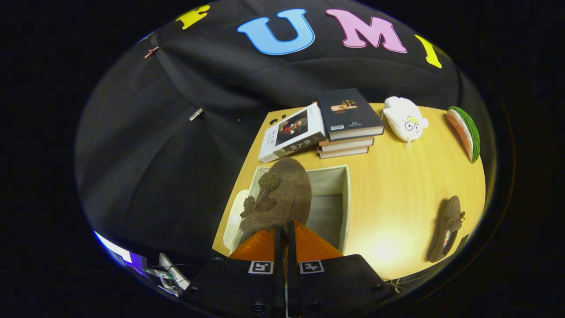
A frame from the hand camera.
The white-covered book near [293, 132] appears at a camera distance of 0.47m.
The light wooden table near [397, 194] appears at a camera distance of 0.32m.
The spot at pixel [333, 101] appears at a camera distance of 0.46m.
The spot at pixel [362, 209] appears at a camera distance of 0.34m.
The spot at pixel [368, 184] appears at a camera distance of 0.38m.
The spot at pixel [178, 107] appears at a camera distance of 0.63m.
